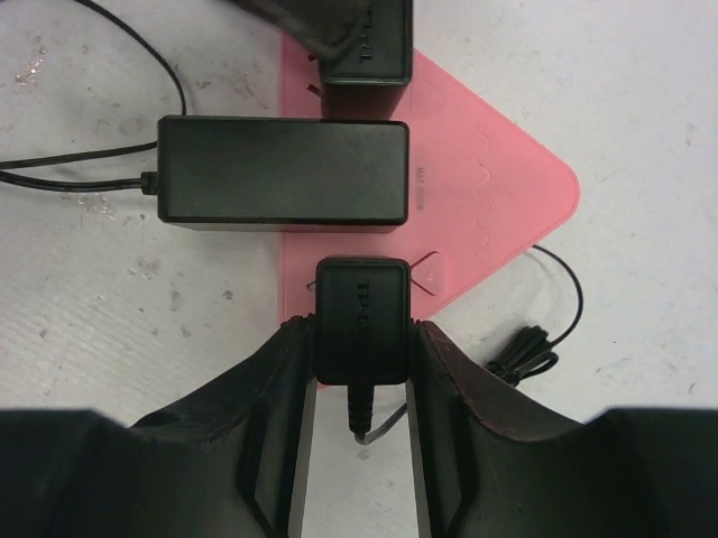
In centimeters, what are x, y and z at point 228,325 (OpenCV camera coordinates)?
(-5.4, 2.4, 20.3)

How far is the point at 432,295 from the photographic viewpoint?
0.592ft

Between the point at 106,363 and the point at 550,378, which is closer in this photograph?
the point at 106,363

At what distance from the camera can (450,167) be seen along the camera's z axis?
0.589 ft

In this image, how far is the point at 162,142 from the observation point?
0.439ft

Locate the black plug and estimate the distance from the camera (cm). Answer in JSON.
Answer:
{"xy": [360, 304], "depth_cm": 13.1}

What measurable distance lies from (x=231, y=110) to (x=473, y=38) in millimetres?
117

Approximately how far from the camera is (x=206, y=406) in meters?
0.079

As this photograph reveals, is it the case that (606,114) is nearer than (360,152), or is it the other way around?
(360,152)

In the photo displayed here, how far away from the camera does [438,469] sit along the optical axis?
95 millimetres

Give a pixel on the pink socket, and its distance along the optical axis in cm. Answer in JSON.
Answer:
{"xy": [482, 191], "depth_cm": 18.0}

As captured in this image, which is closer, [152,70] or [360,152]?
[360,152]

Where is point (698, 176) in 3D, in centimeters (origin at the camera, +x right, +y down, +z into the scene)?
(18.9, -5.2, 26.4)

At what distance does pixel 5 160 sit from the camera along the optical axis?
181 mm

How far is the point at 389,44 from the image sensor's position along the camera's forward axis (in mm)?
130

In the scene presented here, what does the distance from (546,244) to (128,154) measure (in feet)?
0.634

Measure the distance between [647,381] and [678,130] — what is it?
138 millimetres

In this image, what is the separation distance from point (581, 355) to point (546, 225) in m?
0.101

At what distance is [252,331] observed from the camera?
0.676ft
